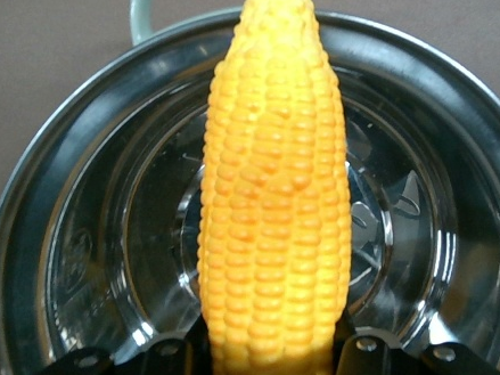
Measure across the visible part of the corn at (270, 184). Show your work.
Actual size ≈ 4.1 cm
Edge pixels: (202, 184), (347, 184)
Apparent size = 347 − 202 = 145 px
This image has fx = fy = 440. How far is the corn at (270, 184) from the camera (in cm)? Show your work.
Depth = focal length × actual size / apparent size = 440 × 4.1 / 145 = 12.4 cm
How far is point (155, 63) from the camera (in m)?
0.16
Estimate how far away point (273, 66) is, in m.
0.12
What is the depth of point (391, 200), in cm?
29.2
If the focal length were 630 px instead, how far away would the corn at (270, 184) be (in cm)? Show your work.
Depth = focal length × actual size / apparent size = 630 × 4.1 / 145 = 17.8 cm
